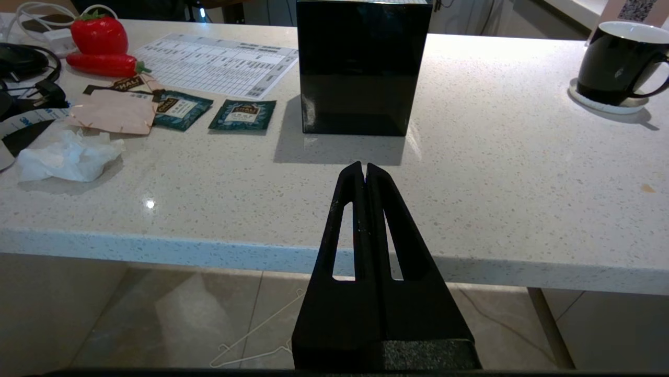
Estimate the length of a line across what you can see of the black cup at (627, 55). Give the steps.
True size ≈ 11.7 cm
Edges: (620, 103), (632, 22)
Size in pixels = √((632 - 620)² + (103 - 22)²) = 82 px
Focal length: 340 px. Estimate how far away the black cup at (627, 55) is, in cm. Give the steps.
Distance = focal length × true size / size in pixels = 340 × 11.7 / 82 = 48.5 cm
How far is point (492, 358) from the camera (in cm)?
108.9
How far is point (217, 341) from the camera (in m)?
1.116
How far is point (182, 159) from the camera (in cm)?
36.9
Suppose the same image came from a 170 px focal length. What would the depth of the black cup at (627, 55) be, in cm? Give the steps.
Distance = focal length × true size / size in pixels = 170 × 11.7 / 82 = 24.3 cm
